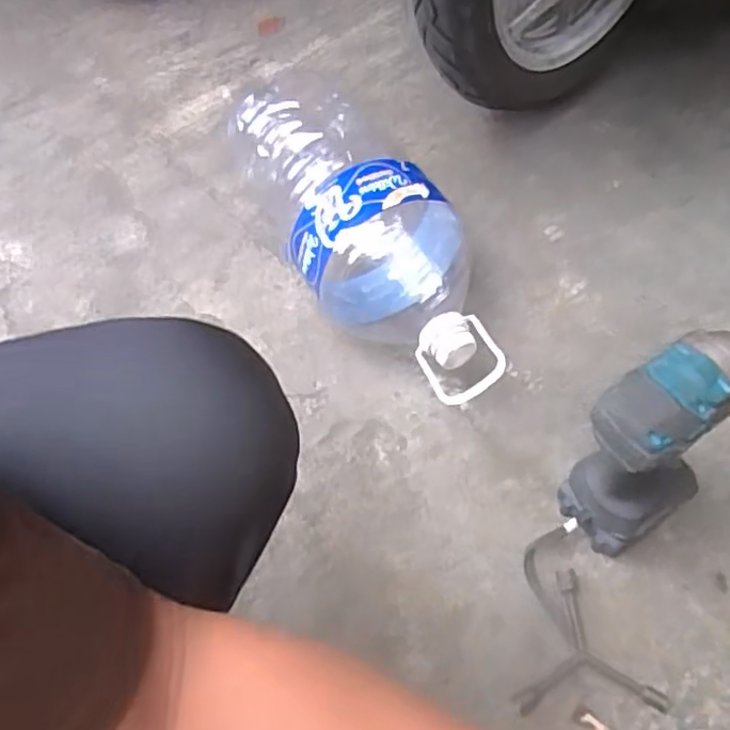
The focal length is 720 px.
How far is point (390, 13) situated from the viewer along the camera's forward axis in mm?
1162

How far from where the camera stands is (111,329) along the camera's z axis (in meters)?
0.354

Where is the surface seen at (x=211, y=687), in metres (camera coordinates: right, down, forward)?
(-0.058, 0.120, 0.287)

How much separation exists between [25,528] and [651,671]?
53.6 cm

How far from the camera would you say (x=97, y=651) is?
25.1cm

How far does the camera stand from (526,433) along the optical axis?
0.733 m

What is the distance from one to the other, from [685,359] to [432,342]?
245 millimetres

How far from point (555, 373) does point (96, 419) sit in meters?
0.558

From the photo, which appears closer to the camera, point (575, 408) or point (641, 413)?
point (641, 413)

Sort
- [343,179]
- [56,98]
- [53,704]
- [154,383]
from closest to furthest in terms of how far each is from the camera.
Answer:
1. [53,704]
2. [154,383]
3. [343,179]
4. [56,98]

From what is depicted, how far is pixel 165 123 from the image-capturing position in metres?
1.026

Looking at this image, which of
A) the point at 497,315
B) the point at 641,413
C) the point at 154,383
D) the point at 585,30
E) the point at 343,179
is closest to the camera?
the point at 154,383

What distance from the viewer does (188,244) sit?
35.48 inches

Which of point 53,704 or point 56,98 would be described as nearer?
point 53,704

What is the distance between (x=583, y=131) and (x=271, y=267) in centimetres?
48.8

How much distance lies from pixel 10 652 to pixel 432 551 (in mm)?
483

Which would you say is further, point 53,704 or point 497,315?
point 497,315

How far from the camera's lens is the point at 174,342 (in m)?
0.345

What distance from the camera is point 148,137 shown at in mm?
1012

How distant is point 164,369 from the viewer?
0.331 m

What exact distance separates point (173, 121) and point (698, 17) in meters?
0.835

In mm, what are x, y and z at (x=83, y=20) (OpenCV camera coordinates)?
(-488, -604, 1199)

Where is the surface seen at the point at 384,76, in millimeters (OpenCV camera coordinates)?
(31, -456, 1077)
